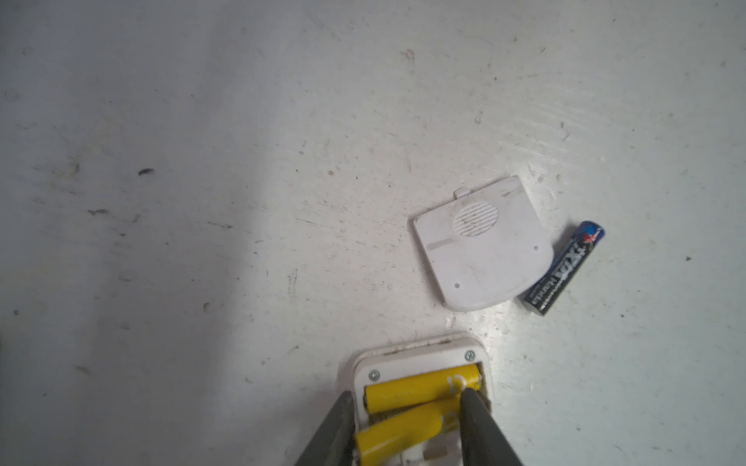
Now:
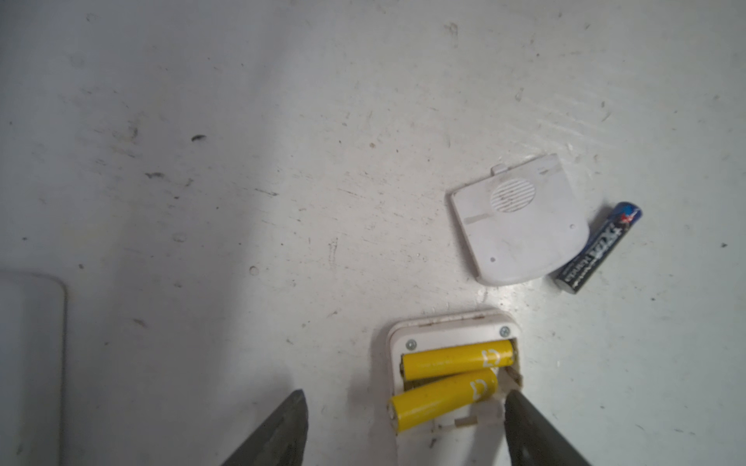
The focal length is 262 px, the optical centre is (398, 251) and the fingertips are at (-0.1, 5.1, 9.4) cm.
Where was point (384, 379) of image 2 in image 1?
[349, 414]
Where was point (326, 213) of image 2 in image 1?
[284, 244]
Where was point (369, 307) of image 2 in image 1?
[332, 339]
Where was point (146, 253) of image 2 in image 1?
[89, 295]
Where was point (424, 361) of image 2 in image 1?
[388, 392]
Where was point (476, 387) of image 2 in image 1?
[443, 416]
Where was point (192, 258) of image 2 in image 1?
[141, 298]
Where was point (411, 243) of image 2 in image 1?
[374, 271]
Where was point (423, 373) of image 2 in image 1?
[388, 404]
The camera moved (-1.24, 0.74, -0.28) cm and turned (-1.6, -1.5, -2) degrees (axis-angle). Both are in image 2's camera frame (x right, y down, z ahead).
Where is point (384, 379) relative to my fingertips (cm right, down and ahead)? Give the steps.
Same point in image 1: (349, 414)
Lens distortion: small
With the camera's turn undone = (349, 414) rotated by (1.6, 1.5, 2) degrees = (351, 402)
Shift in x = 351 - 384 = -33 px
Pixels from centre = 351 - 398 = -47 px
Depth = (focal length * move right - pixels from centre * move ahead) / shift = (262 * (-1.24) - (-47) * (-0.28)) / (-33) = (-324.88 - 13.16) / (-33) = -338.04 / (-33) = 10.2 cm
Right of the camera ~ -0.6 cm
Down from the camera ~ 4.7 cm
Offset = (right, down, depth) - fingertips = (-0.6, 4.7, 10.2) - (-0.1, 5.1, 9.4) = (-0.5, -0.4, 0.8) cm
Between the fingers? maybe
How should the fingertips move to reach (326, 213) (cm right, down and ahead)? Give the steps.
Same point in image 1: (284, 244)
Lens distortion: small
With the camera's turn undone = (284, 244) rotated by (1.6, 1.5, 2) degrees = (292, 233)
Shift in x = 292 - 326 = -34 px
Pixels from centre = 292 - 398 = -106 px
Depth = (focal length * move right - pixels from centre * move ahead) / shift = (262 * (-1.24) - (-106) * (-0.28)) / (-34) = (-324.88 - 29.68) / (-34) = -354.56 / (-34) = 10.4 cm
Right of the camera = (x - centre x) * depth / focal length = (326 - 398) * 10.4 / 262 = -2.9 cm
Down from the camera = (y - centre y) * depth / focal length = (213 - 251) * 10.4 / 262 = -1.5 cm
Offset = (right, down, depth) - fingertips = (-2.9, -1.5, 10.4) - (-0.1, 5.1, 9.4) = (-2.8, -6.6, 1.0) cm
Between the fingers? no
